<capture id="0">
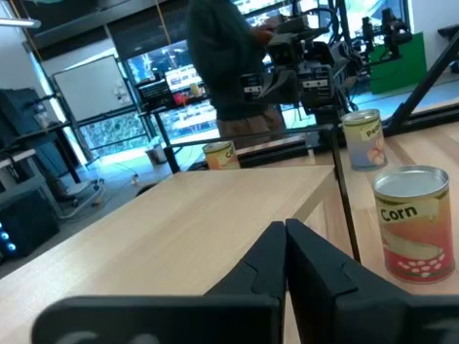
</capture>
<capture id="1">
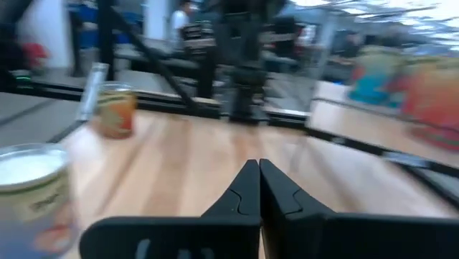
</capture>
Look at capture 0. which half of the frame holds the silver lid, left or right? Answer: right
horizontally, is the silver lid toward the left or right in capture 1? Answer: left
